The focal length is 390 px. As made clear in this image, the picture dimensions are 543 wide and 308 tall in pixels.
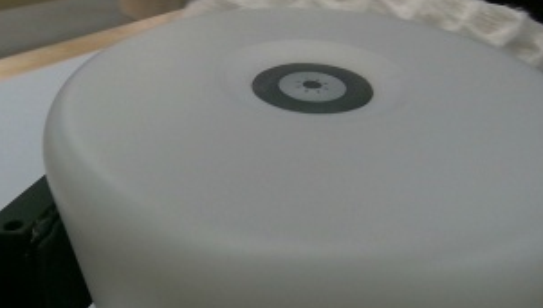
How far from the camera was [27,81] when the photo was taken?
0.334 meters

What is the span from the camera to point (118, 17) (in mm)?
2178

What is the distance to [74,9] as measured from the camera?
1.970 m

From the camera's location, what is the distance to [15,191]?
0.234 m

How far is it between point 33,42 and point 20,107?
69.97 inches

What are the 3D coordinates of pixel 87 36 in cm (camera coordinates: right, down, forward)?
(-21.6, -13.7, 44.7)

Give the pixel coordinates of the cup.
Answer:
(318, 213)

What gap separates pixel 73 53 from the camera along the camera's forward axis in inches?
16.07

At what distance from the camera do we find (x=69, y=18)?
1915 mm

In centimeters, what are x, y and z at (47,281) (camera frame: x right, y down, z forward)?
(-4.4, 2.5, 7.4)

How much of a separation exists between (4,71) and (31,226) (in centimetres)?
38.6

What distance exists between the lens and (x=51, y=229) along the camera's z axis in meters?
0.074

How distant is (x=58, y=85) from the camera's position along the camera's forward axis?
33.4 cm
